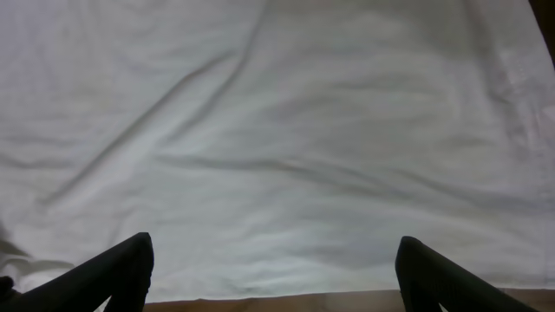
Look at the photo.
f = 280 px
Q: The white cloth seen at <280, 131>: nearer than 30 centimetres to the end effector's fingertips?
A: Yes.
